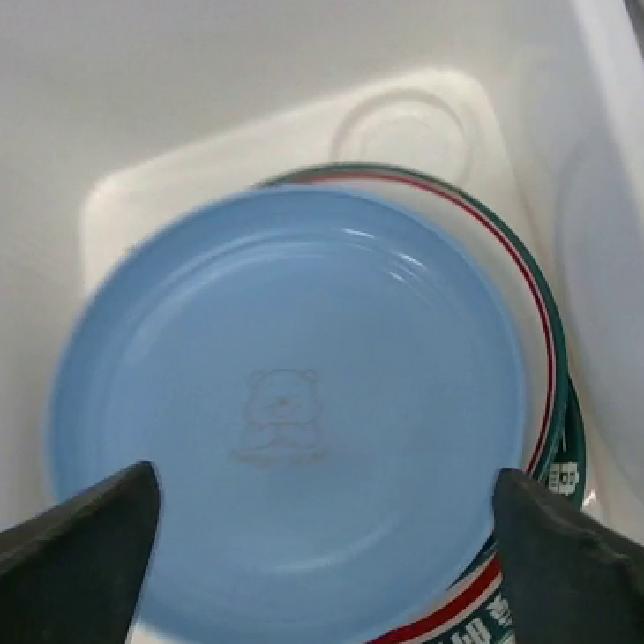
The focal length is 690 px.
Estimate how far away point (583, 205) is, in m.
0.24
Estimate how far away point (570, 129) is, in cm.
23.4
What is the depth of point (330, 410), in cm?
29.2
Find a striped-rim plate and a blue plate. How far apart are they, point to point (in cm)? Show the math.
Striped-rim plate: pixel (551, 415), depth ≈ 27.7 cm
Blue plate: pixel (292, 415), depth ≈ 29.6 cm
Difference across the image ≈ 10.6 cm
Depth difference = 29.6 − 27.7 = 1.9 cm
Distance = √(difference across the image² + depth difference²) = √(10.6² + 1.9²) = 10.8 cm
